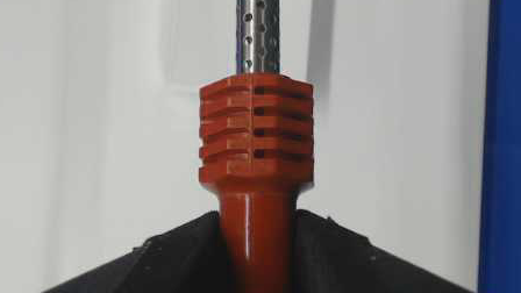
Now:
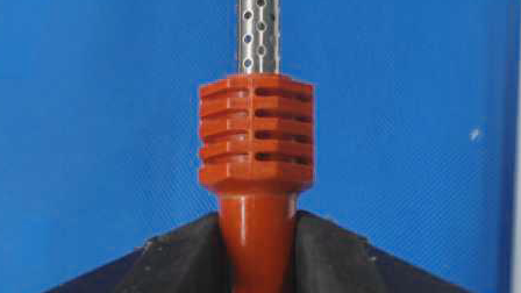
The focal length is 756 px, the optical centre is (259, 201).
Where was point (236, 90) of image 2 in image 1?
moved
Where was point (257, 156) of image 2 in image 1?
moved
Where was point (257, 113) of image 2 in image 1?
moved
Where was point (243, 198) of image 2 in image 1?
moved
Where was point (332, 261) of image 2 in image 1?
on the gripper
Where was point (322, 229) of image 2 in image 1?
on the gripper
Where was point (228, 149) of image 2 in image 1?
moved
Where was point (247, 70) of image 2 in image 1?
moved
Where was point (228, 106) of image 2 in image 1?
moved
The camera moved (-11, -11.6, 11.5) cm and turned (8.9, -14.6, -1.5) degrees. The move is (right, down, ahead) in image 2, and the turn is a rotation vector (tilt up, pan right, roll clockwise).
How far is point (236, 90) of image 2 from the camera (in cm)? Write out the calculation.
Same point in image 1: it moved, so can't triangulate
Depth by eye: about 15.3 cm
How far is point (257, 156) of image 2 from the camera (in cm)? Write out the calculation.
Same point in image 1: it moved, so can't triangulate
Depth by eye: about 15.0 cm
